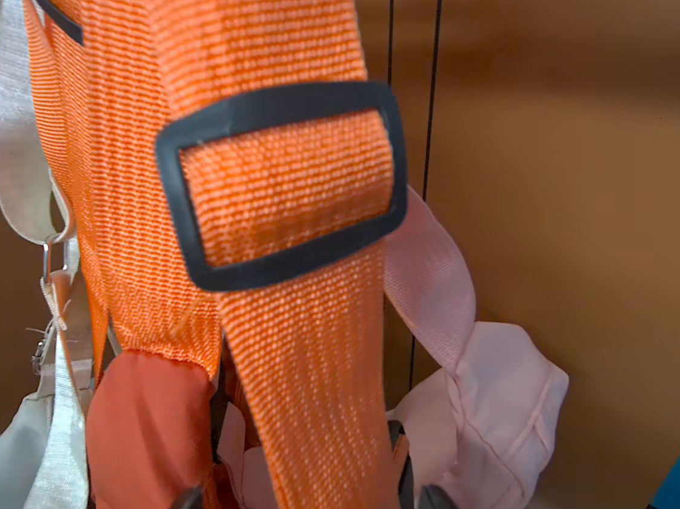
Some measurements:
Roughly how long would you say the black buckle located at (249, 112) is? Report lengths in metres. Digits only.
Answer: 0.045
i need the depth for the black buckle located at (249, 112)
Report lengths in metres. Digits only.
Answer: 0.067
